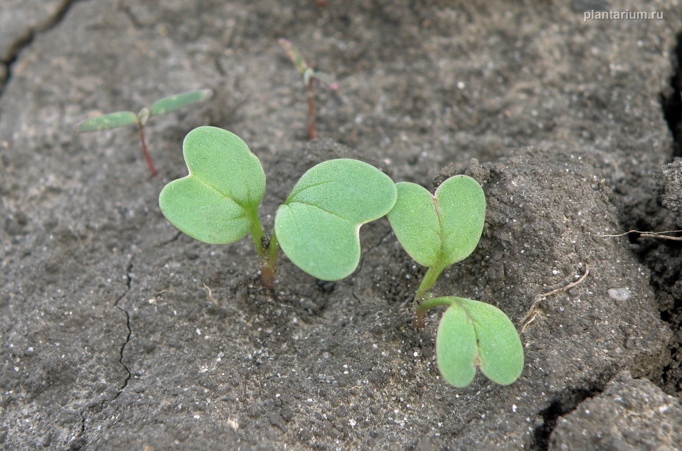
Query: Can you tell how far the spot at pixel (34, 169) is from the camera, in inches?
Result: 5.7 inches
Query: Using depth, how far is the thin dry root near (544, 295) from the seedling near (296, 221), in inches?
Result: 1.5 inches
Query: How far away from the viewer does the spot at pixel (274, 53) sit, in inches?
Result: 6.3 inches
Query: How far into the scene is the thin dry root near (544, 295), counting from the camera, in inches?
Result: 4.4 inches
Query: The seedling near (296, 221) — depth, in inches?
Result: 4.0 inches
